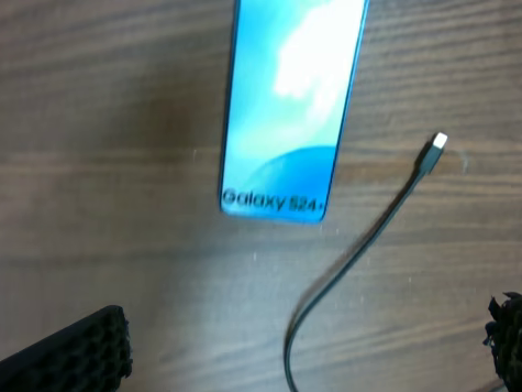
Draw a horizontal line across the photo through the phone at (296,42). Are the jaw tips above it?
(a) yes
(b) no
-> b
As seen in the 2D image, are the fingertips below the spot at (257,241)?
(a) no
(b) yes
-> b
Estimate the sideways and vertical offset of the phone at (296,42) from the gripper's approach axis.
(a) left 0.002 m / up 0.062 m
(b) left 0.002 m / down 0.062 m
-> a
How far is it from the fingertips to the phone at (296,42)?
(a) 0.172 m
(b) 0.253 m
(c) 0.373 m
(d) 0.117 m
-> a
